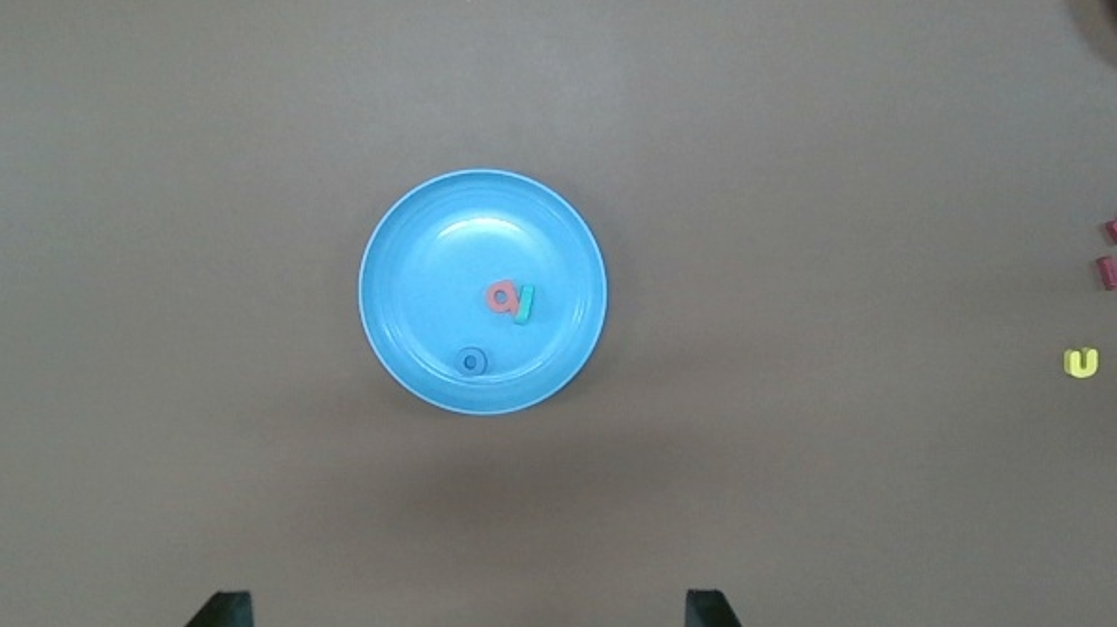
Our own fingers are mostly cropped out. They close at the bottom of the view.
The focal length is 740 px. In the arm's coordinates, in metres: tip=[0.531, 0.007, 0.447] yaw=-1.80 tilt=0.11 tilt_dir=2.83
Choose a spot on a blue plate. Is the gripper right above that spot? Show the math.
Blue plate: pixel (484, 291)
Spot straight below the gripper: (510, 297)
Gap right in the image ≈ -0.022 m
Gap up in the image ≈ 0.005 m
Image right, in the arm's axes = (cos(yaw), sin(yaw)) = (cos(-1.80), sin(-1.80)) = (-0.227, -0.974)
Image up, in the arm's axes = (-sin(yaw), cos(yaw)) = (0.974, -0.227)
Move = gap right · image right + gap up · image up = -0.022 · (-0.227, -0.974) + 0.005 · (0.974, -0.227) = (0.010, 0.020) m
Goal = tip + move = (0.531, 0.007) + (0.010, 0.020) = (0.541, 0.027) m
Length of the move = √(0.010² + 0.020²) = 0.022 m
Lined up (within 0.02 m)? 0.022 ≥ 0.02, so no
